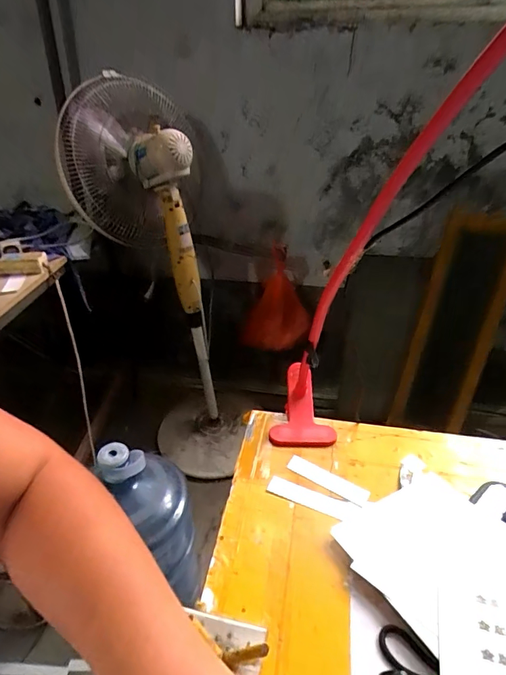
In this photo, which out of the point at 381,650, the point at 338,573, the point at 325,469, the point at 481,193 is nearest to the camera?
the point at 381,650

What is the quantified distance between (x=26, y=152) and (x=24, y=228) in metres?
0.447

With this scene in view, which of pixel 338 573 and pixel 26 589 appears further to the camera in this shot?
pixel 338 573

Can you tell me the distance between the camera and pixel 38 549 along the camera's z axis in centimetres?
26.1

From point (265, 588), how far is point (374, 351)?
1464mm

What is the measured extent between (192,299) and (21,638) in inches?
34.68

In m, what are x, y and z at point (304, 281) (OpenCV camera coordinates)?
(0.171, -0.187, 1.395)

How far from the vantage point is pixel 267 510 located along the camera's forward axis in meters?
0.396

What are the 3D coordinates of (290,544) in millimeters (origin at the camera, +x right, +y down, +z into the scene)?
(33, 180, 367)

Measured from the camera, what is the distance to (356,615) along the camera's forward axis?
12.52 inches

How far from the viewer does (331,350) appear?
1.775 m

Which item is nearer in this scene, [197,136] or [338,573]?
[338,573]

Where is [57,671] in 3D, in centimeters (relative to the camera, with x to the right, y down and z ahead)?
(-40.6, 69.2, 87.5)

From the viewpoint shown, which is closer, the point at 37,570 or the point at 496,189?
the point at 37,570

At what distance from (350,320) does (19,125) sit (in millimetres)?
1333

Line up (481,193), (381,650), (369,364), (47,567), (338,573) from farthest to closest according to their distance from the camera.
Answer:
1. (369,364)
2. (481,193)
3. (338,573)
4. (381,650)
5. (47,567)

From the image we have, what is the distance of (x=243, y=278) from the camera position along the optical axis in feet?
4.765

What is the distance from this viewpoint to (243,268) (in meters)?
1.432

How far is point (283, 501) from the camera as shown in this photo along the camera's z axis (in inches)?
15.91

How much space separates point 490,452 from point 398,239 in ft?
3.018

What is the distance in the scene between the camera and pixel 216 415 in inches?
55.19

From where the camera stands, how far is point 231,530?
377mm

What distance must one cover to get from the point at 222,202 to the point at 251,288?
0.301 m
